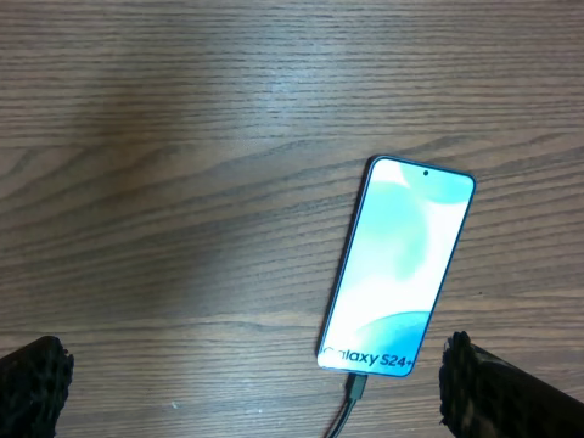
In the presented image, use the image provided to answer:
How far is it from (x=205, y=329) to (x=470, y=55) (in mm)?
254

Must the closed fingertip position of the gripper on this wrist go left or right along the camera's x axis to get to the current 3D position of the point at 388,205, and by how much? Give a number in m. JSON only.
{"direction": "right", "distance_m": 0.072}

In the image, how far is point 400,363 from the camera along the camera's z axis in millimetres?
303

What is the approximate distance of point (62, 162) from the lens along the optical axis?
9.15 inches

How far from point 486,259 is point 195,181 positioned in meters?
0.22

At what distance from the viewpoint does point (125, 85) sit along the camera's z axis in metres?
0.23

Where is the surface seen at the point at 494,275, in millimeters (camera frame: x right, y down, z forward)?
(151, 42, 307)

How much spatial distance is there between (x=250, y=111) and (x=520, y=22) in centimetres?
18.0

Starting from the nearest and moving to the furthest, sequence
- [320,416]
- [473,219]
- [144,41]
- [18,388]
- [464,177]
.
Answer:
[18,388]
[144,41]
[464,177]
[473,219]
[320,416]

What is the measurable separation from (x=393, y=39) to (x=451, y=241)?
13.9 cm

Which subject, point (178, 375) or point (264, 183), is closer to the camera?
point (264, 183)

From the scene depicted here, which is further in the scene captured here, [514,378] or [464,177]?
[464,177]

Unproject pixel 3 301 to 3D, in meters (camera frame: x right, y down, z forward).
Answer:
(-0.193, 0.055, 0.248)

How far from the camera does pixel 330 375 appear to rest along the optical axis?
306 mm

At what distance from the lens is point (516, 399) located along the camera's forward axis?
0.07 metres

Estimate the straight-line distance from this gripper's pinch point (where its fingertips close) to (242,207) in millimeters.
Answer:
172

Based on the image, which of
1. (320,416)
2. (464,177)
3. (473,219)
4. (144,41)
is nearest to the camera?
(144,41)

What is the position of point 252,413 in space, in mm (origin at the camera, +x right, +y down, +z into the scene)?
(-31, 151, 304)

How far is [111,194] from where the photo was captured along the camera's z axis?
242mm

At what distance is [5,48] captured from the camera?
211mm

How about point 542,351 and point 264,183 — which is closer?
point 264,183

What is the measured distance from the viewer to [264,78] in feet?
0.79

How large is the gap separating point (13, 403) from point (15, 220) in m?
0.21

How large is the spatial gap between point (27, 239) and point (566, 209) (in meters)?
0.38

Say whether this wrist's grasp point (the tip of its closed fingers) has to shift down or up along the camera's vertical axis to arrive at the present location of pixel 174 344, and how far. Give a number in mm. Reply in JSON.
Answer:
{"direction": "down", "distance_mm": 56}

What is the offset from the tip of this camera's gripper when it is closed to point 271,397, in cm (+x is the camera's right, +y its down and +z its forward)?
(-0.7, 10.3, 20.8)

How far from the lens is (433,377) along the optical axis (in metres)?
0.32
